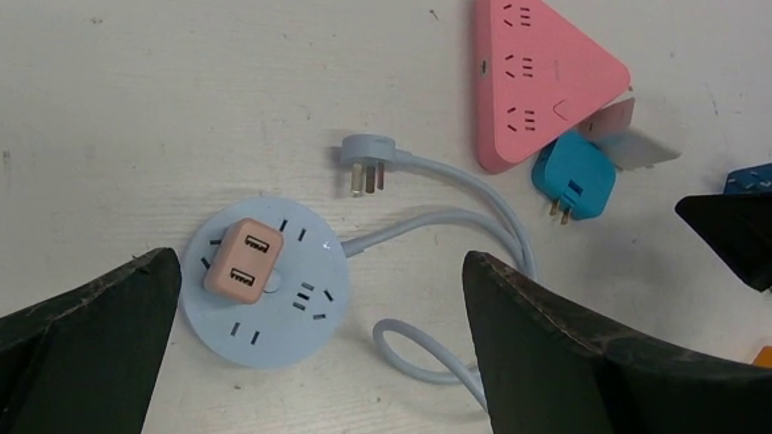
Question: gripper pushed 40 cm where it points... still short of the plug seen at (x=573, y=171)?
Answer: No.

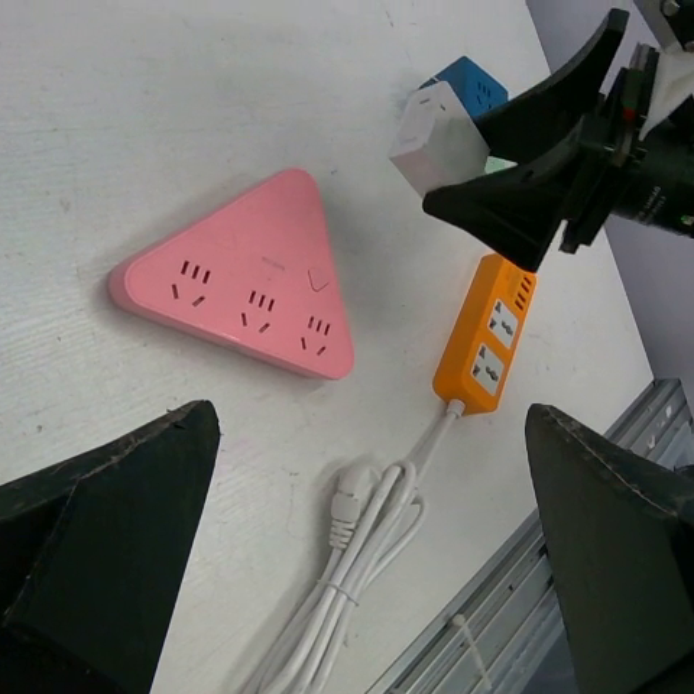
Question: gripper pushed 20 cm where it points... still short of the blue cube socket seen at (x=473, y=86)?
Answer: Yes.

